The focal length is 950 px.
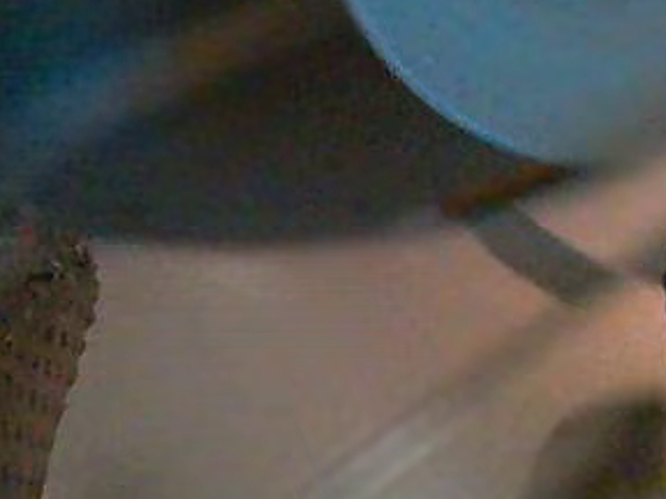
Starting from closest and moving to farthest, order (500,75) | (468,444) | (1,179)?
(468,444) → (500,75) → (1,179)

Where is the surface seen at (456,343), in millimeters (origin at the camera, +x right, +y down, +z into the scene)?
(17, 13, 131)

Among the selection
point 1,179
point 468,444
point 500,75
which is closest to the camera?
point 468,444

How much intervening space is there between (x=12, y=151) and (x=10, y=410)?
0.362 m

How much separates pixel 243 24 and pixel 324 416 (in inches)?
15.19

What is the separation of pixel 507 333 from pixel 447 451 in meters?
0.020

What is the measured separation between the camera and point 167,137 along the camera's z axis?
1.473 feet

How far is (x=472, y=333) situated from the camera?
5.18 inches

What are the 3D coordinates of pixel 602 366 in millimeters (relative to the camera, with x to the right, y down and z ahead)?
(35, 15, 125)

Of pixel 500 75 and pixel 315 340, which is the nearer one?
pixel 315 340

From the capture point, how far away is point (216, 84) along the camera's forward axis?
0.471m

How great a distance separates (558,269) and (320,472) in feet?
0.153

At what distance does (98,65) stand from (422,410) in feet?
1.191

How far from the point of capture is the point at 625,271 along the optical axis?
13.5 centimetres

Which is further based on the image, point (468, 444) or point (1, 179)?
point (1, 179)

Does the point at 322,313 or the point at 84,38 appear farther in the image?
the point at 84,38

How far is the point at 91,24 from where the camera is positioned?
1.436 feet

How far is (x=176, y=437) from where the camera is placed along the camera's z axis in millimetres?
125

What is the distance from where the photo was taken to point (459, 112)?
25.6 centimetres

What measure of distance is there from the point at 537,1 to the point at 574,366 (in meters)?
0.174

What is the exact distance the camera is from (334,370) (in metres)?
0.130

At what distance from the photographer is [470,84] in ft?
0.855

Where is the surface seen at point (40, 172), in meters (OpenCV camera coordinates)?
(-0.135, -0.035, 0.422)
